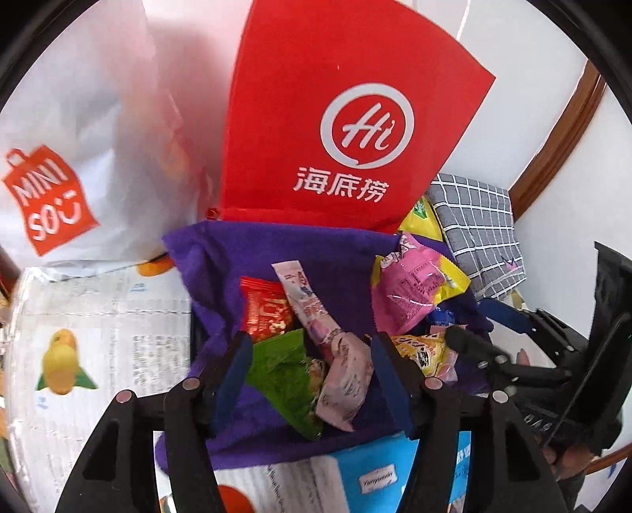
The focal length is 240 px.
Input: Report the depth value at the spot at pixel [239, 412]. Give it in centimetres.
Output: I'd estimate 15.1 cm.
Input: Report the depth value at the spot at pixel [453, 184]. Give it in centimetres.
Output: I'd estimate 34.8 cm.
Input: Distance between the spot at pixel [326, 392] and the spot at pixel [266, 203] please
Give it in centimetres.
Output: Looks like 17.6 cm.
